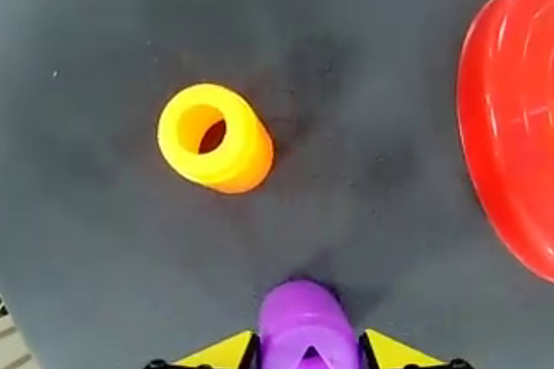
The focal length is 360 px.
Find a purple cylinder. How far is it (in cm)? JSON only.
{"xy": [306, 345], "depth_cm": 9.5}
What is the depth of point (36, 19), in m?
0.135
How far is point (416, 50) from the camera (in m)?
0.146
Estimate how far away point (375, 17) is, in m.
0.145
